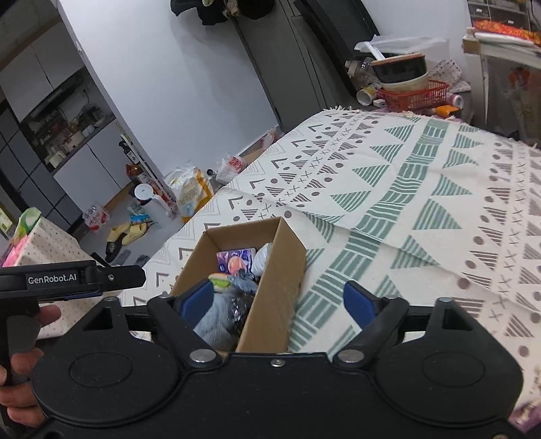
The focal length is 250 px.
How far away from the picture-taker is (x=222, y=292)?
0.35 meters

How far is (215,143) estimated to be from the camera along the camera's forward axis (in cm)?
151.3

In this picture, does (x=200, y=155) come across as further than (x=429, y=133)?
Yes

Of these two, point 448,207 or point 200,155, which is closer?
point 448,207

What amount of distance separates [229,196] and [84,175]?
223.2 centimetres

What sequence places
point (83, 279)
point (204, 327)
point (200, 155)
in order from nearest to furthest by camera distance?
point (83, 279)
point (204, 327)
point (200, 155)

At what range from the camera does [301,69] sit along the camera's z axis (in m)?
1.27

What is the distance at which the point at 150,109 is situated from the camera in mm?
1181

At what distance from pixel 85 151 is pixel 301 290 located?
252.7 cm

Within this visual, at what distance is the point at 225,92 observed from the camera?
4.710 feet

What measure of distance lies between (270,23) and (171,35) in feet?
1.87

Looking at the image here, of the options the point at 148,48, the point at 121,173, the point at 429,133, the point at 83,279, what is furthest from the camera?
the point at 121,173

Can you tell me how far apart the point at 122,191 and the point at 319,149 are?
2350mm

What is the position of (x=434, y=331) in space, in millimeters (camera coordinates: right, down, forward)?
(47, 33, 60)

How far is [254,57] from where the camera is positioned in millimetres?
1432

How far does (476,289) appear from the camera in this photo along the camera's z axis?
0.768 ft

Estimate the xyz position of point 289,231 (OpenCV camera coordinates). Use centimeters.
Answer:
(1.7, 1.2, 34.4)

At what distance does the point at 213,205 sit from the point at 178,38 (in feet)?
3.95

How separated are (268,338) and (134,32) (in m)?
1.54

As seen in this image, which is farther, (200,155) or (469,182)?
(200,155)

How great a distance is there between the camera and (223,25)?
3.993 feet

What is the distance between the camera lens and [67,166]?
5.772ft

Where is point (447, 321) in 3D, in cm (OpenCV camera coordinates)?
(6.2, 3.6, 7.2)
